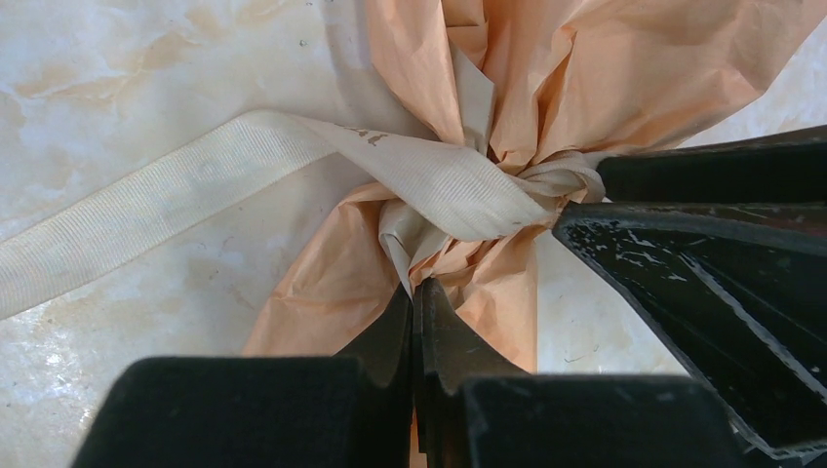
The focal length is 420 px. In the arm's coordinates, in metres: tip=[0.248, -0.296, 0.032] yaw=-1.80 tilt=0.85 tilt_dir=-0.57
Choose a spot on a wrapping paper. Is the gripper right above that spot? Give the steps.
Wrapping paper: pixel (618, 73)
Spot straight below the gripper: (402, 278)
Gap right in the picture ≈ 0.056 m
Gap up in the picture ≈ 0.072 m
Picture right, in the arm's axes = (cos(yaw), sin(yaw)) = (cos(-1.80), sin(-1.80)) = (-0.227, -0.974)
Picture up, in the arm's axes = (-sin(yaw), cos(yaw)) = (0.974, -0.227)
Move = gap right × picture right + gap up × picture up = 0.056 × (-0.227, -0.974) + 0.072 × (0.974, -0.227) = (0.057, -0.071) m
Goal = tip + move = (0.248, -0.296) + (0.057, -0.071) = (0.305, -0.367) m
Length of the move = √(0.057² + (-0.071)²) = 0.091 m
Lined up (within 0.02 m)? 0.091 ≥ 0.02, so no
